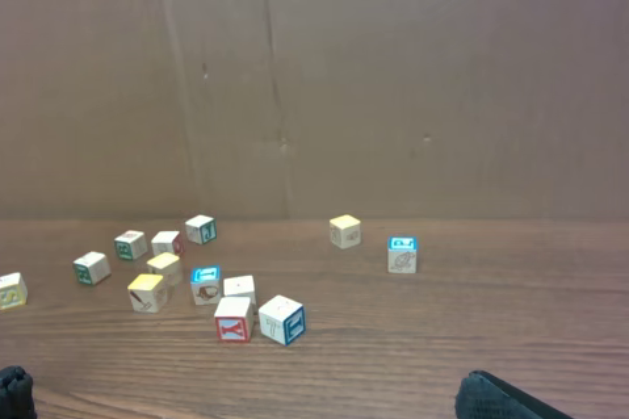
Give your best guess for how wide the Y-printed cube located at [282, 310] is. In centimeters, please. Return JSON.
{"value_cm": 4.5}
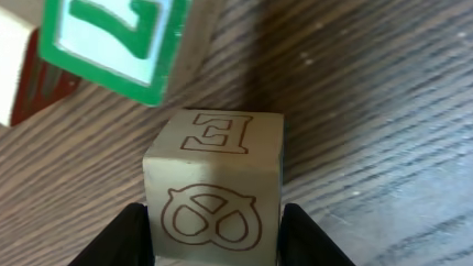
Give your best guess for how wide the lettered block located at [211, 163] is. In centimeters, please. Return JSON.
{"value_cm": 3.2}
